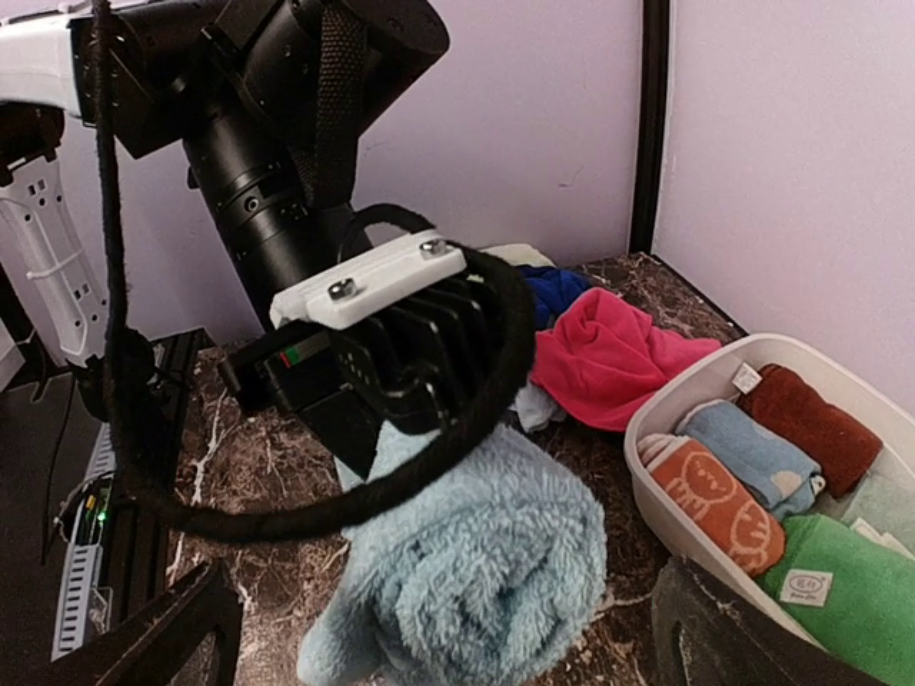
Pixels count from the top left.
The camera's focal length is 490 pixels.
Align with the pink towel at (605, 358): left or right?
a. right
b. left
a
From the wrist camera view, how far is the fluffy pale blue towel at (774, 468) from the fingertips?
a. 16.3cm
b. 10.9cm
c. 36.7cm
d. 24.5cm
c
How far must the end effector move forward until its tips are level with the pink towel at (605, 358)?
a. 34.7cm
b. 53.2cm
a
